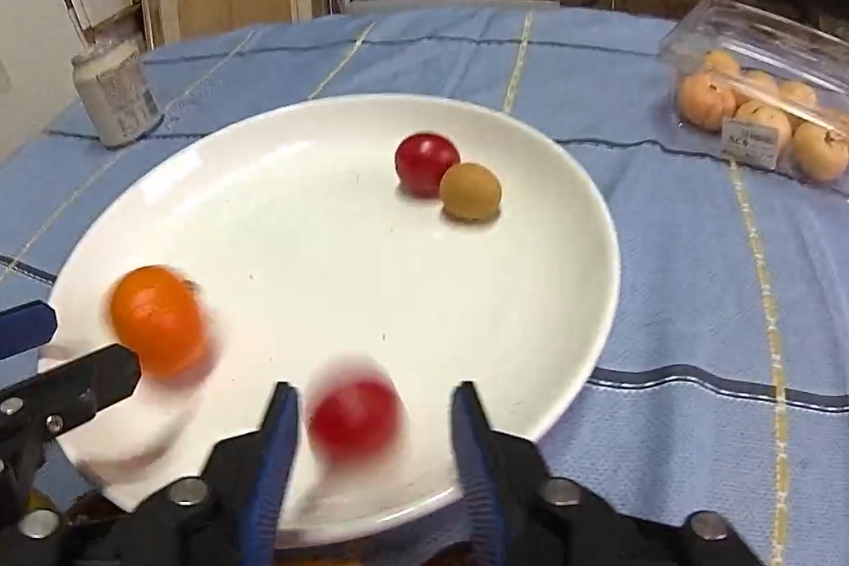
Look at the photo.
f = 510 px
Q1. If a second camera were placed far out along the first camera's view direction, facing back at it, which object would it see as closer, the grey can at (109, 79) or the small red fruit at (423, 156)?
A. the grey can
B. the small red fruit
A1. A. the grey can

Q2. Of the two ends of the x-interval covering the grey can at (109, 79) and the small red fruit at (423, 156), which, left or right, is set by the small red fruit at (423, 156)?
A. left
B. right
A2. B. right

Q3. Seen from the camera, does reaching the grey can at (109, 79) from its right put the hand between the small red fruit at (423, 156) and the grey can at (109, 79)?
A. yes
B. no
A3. A. yes

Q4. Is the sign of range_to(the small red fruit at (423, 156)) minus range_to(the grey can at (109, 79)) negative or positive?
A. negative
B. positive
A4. A. negative

